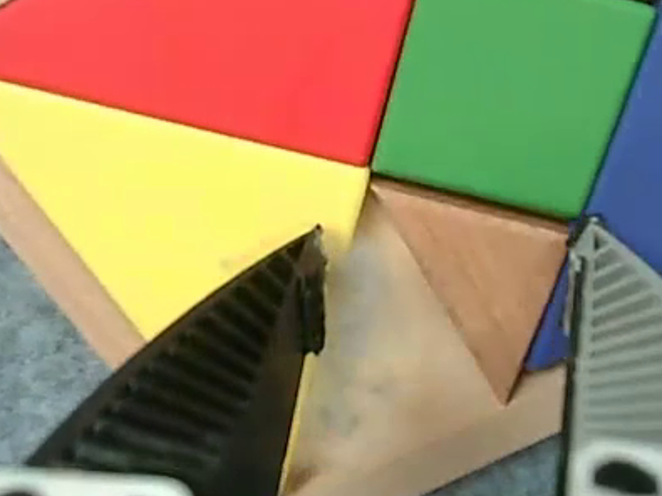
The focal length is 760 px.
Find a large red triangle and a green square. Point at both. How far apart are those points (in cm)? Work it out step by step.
Large red triangle: at (242, 12), depth ~ 11.0 cm
Green square: at (518, 66), depth ~ 11.2 cm
Offset across the image ~ 4.1 cm
Depth offset = 11.2 - 11.0 = 0.2 cm
Straight-line distance = sqrt(offset across the image**2 + depth offset**2) = sqrt(4.1**2 + 0.2**2) = 4.1 cm
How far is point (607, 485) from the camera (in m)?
0.074
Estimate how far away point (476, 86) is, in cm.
11.3
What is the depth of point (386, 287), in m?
0.131
